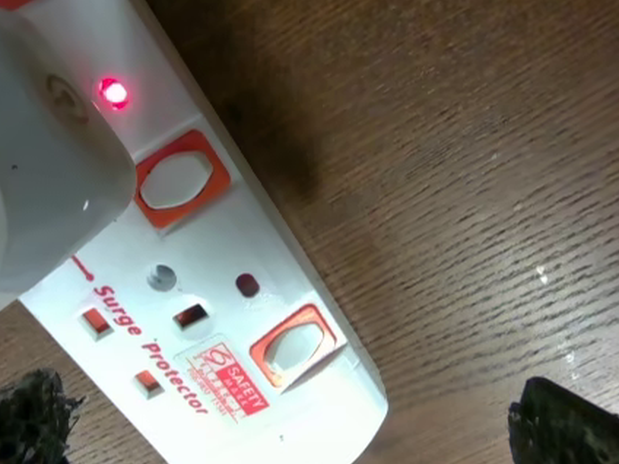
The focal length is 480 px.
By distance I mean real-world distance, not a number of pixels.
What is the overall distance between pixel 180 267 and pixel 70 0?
2.49 inches

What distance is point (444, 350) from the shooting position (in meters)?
0.162

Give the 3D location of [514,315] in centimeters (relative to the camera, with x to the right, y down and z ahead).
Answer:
(6.8, 2.8, 15.9)

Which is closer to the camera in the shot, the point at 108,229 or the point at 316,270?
the point at 108,229

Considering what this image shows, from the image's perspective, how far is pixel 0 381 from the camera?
156 mm

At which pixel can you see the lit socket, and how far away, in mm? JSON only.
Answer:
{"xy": [227, 326], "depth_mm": 123}

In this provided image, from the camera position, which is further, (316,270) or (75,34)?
(316,270)

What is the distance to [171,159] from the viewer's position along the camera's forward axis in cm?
10.9

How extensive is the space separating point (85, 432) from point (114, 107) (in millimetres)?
122

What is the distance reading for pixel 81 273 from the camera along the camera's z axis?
0.375 ft

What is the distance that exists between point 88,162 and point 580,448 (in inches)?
3.68

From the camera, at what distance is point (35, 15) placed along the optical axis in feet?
0.309

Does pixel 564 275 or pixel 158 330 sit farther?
pixel 564 275

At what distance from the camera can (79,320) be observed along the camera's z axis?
0.120 meters

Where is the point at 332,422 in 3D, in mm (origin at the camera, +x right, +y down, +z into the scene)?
(6, 55, 137)

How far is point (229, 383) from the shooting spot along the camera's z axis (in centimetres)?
12.8

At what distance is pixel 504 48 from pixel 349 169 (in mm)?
52

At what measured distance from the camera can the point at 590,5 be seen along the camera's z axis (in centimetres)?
12.5
